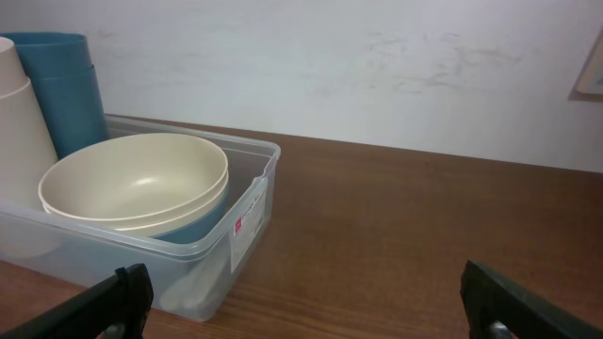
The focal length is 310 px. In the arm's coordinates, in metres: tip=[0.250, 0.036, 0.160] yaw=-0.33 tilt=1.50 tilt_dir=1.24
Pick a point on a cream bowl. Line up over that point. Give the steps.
Cream bowl: pixel (132, 184)
Going straight down, the gripper lands: below the image
Offset right in the image ~ -0.200 m
Offset up in the image ~ 0.252 m
Image right, in the arm's axes = (cos(yaw), sin(yaw)) = (cos(-0.33), sin(-0.33)) = (0.946, -0.324)
Image up, in the arm's axes = (-sin(yaw), cos(yaw)) = (0.324, 0.946)
Move = offset right * image right + offset up * image up = -0.200 * (0.946, -0.324) + 0.252 * (0.324, 0.946) = (-0.108, 0.303) m
Goal = tip + move = (0.250, 0.036) + (-0.108, 0.303) = (0.142, 0.339) m
Length of the move = sqrt((-0.108)**2 + 0.303**2) = 0.322 m
Already lined up (within 0.02 m)? 0.322 >= 0.02, so no
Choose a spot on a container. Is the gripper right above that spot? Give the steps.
Container: pixel (247, 203)
Going straight down, the gripper lands: below the image
Offset right in the image ~ -0.042 m
Offset up in the image ~ 0.155 m
Image right, in the arm's axes = (cos(yaw), sin(yaw)) = (cos(-0.33), sin(-0.33)) = (0.946, -0.324)
Image up, in the arm's axes = (-sin(yaw), cos(yaw)) = (0.324, 0.946)
Move = offset right * image right + offset up * image up = -0.042 * (0.946, -0.324) + 0.155 * (0.324, 0.946) = (0.010, 0.160) m
Goal = tip + move = (0.250, 0.036) + (0.010, 0.160) = (0.260, 0.196) m
Length of the move = sqrt(0.010**2 + 0.160**2) = 0.160 m
Lined up (within 0.02 m)? 0.160 >= 0.02, so no
